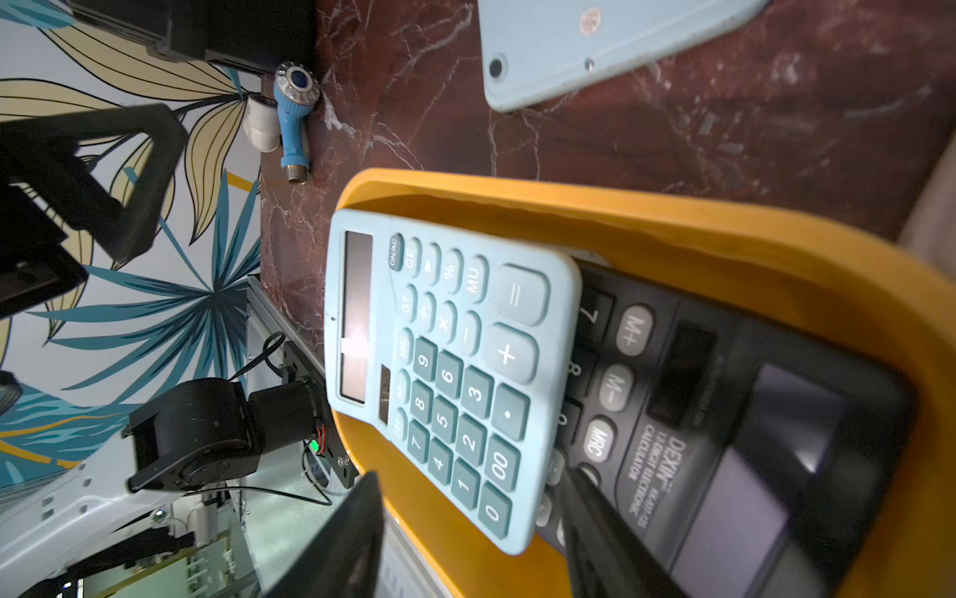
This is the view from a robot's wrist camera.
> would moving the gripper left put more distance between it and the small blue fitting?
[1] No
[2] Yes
1
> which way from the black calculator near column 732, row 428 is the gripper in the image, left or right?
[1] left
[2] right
1
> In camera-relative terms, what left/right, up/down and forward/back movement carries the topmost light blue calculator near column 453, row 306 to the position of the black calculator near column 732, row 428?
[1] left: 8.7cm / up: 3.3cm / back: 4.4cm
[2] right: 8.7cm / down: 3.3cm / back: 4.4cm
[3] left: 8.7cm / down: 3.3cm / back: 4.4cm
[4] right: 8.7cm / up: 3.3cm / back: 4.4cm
2
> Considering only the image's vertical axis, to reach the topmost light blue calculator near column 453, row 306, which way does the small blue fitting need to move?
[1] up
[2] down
2
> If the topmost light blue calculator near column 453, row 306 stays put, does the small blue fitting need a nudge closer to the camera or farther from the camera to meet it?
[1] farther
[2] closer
2
